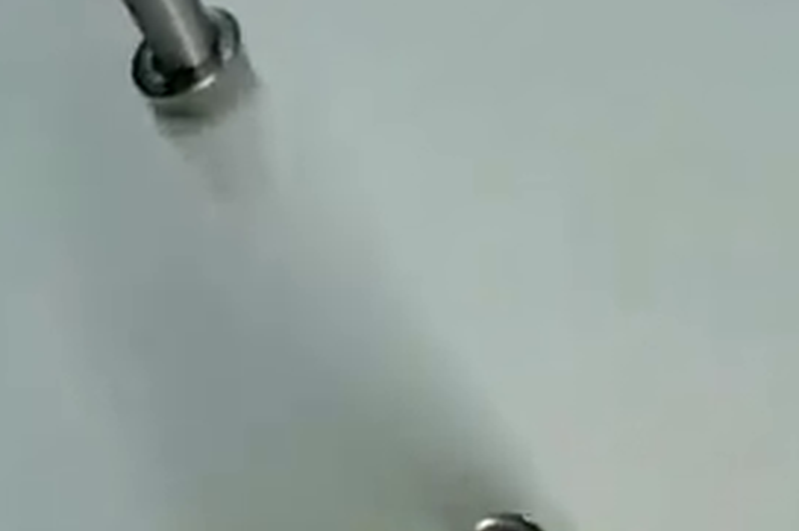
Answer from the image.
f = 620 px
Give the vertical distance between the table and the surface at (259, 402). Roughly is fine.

0 centimeters

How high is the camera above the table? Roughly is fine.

15 centimeters

